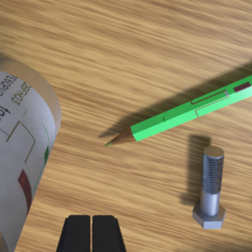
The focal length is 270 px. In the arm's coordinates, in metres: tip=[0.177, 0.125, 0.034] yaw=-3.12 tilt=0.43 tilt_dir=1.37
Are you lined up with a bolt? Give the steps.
Bolt: pixel (210, 190)
Where the gripper would land: (100, 163)
Error right in the picture ≈ 0.059 m
Error up in the picture ≈ -0.003 m
Picture right, in the arm's axes = (cos(yaw), sin(yaw)) = (cos(-3.12), sin(-3.12)) = (-1.000, -0.022)
Picture up, in the arm's axes = (-sin(yaw), cos(yaw)) = (0.022, -1.000)
Move = error right · picture right + error up · picture up = 0.059 · (-1.000, -0.022) + (-0.003) · (0.022, -1.000) = (-0.059, 0.002) m
Target = tip + move = (0.177, 0.125) + (-0.059, 0.002) = (0.118, 0.127) m
Length of the move = √((-0.059)² + 0.002²) = 0.059 m
Lined up (within 0.02 m)? 0.059 ≥ 0.02, so no
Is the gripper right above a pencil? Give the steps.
Pencil: pixel (197, 107)
Where the gripper would land: (100, 163)
Error right in the picture ≈ 0.044 m
Error up in the picture ≈ 0.044 m
Picture right, in the arm's axes = (cos(yaw), sin(yaw)) = (cos(-3.12), sin(-3.12)) = (-1.000, -0.022)
Picture up, in the arm's axes = (-sin(yaw), cos(yaw)) = (0.022, -1.000)
Move = error right · picture right + error up · picture up = 0.044 · (-1.000, -0.022) + 0.044 · (0.022, -1.000) = (-0.043, -0.045) m
Target = tip + move = (0.177, 0.125) + (-0.043, -0.045) = (0.134, 0.080) m
Length of the move = √((-0.043)² + (-0.045)²) = 0.062 m
Lined up (within 0.02 m)? 0.062 ≥ 0.02, so no
